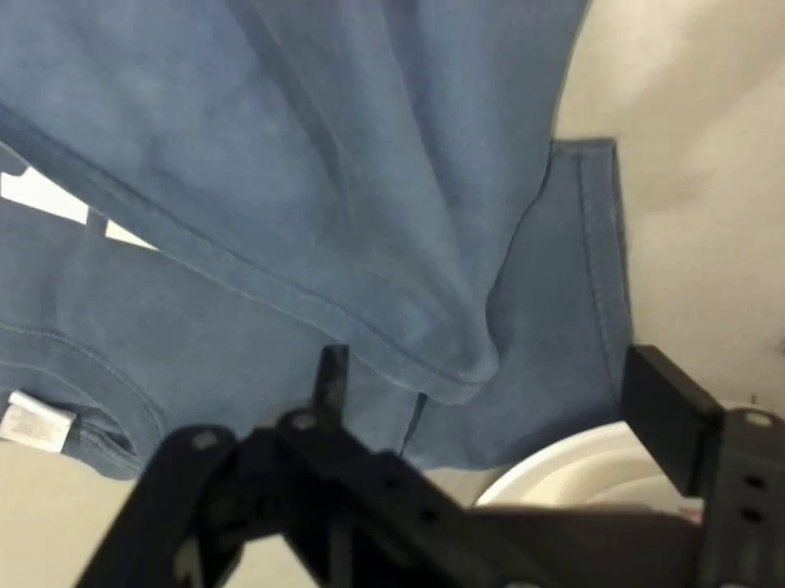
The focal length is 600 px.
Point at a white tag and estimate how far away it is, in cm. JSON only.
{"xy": [37, 421], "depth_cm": 33.6}
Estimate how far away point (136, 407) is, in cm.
33.9
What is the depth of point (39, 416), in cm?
33.6
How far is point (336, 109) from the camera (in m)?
0.268
